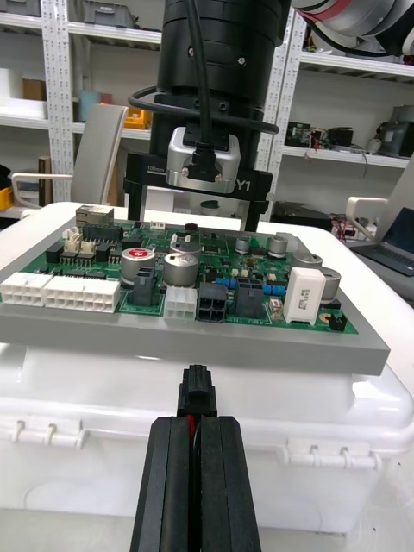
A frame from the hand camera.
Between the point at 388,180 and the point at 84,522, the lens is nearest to the point at 84,522.
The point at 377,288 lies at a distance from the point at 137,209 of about 46.9 centimeters.
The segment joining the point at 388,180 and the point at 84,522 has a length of 319.8 centimeters.
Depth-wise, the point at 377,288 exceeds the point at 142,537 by 52.3 centimeters.
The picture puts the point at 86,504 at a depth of 20.8 centimeters.
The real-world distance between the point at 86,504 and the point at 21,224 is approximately 61.5 centimeters.
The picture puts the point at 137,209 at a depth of 31.1 centimeters.
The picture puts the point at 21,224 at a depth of 68.6 centimeters.
